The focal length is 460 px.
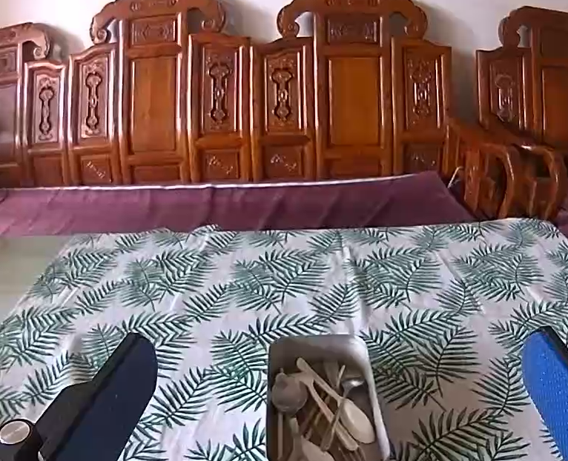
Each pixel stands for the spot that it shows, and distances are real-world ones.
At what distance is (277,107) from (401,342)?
3.561 ft

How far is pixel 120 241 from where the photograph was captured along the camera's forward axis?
940 mm

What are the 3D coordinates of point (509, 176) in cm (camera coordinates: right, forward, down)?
(53.5, 99.1, -12.8)

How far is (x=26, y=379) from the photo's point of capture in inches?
22.07

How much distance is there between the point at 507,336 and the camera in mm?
613

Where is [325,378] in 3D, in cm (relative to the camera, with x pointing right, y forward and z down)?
(5.1, 56.4, 19.0)

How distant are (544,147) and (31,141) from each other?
1.777 meters

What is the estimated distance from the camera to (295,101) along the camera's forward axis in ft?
4.973

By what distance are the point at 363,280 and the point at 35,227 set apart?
1.043 meters

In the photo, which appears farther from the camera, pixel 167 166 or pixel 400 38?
pixel 167 166

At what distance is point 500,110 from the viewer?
1482 millimetres

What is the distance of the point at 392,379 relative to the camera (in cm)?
56.3

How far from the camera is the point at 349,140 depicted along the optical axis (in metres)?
1.534

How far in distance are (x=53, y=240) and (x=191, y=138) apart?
2.380ft

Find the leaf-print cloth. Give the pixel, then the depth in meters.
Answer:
(416, 296), 0.729 meters

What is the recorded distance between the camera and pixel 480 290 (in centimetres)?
72.7

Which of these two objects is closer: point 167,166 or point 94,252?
point 94,252

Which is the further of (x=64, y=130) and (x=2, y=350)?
(x=64, y=130)
